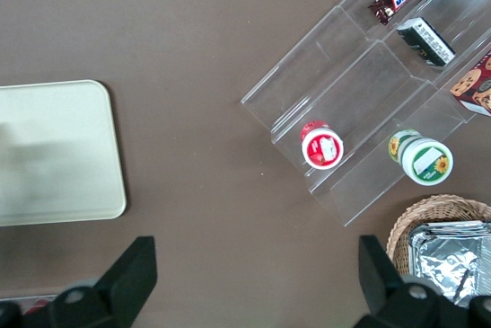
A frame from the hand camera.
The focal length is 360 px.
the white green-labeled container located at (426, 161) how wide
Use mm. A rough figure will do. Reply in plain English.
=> It measures about 48 millimeters.
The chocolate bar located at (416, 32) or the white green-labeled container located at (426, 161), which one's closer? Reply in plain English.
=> The white green-labeled container, by the look of it.
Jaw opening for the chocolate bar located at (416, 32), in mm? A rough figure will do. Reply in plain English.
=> Something like 39 millimeters.
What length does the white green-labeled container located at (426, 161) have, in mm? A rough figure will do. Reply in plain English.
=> Approximately 78 millimeters.
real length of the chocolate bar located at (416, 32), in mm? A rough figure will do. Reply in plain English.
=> Approximately 76 millimeters.
